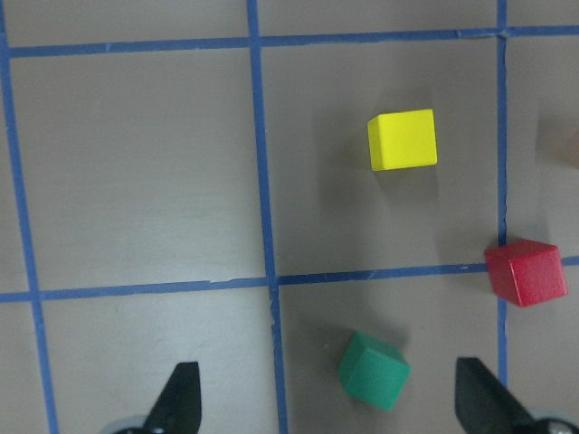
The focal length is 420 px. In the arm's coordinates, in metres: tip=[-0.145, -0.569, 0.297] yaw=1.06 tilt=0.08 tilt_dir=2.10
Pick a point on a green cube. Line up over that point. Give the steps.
Green cube: pixel (373, 371)
Where the gripper would land: (295, 262)
Gap right in the image ≈ 0.069 m
Gap up in the image ≈ -0.099 m
Image right, in the arm's axes = (cos(yaw), sin(yaw)) = (cos(1.06), sin(1.06)) = (0.489, 0.872)
Image up, in the arm's axes = (-sin(yaw), cos(yaw)) = (-0.872, 0.489)
Move = gap right × image right + gap up × image up = 0.069 × (0.489, 0.872) + (-0.099) × (-0.872, 0.489) = (0.120, 0.012) m
New position = tip + move = (-0.145, -0.569) + (0.120, 0.012) = (-0.025, -0.557) m
Distance to move = √(0.120² + 0.012²) = 0.121 m
Lined up before the move (within 0.02 m)? 0.121 ≥ 0.02, so no
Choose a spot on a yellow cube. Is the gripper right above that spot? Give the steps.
Yellow cube: pixel (403, 137)
Where the gripper would land: (295, 262)
Gap right in the image ≈ 0.096 m
Gap up in the image ≈ 0.118 m
Image right, in the arm's axes = (cos(yaw), sin(yaw)) = (cos(1.06), sin(1.06)) = (0.489, 0.872)
Image up, in the arm's axes = (-sin(yaw), cos(yaw)) = (-0.872, 0.489)
Move = gap right × image right + gap up × image up = 0.096 × (0.489, 0.872) + 0.118 × (-0.872, 0.489) = (-0.056, 0.141) m
New position = tip + move = (-0.145, -0.569) + (-0.056, 0.141) = (-0.201, -0.428) m
Distance to move = √((-0.056)² + 0.141²) = 0.152 m
Lined up (within 0.02 m)? 0.152 ≥ 0.02, so no
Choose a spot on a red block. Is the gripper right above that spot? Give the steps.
Red block: pixel (526, 268)
Where the gripper would land: (295, 262)
Gap right in the image ≈ 0.215 m
Gap up in the image ≈ -0.005 m
Image right, in the arm's axes = (cos(yaw), sin(yaw)) = (cos(1.06), sin(1.06)) = (0.489, 0.872)
Image up, in the arm's axes = (-sin(yaw), cos(yaw)) = (-0.872, 0.489)
Move = gap right × image right + gap up × image up = 0.215 × (0.489, 0.872) + (-0.005) × (-0.872, 0.489) = (0.109, 0.185) m
New position = tip + move = (-0.145, -0.569) + (0.109, 0.185) = (-0.036, -0.384) m
Distance to move = √(0.109² + 0.185²) = 0.215 m
Lined up (within 0.02 m)? 0.215 ≥ 0.02, so no
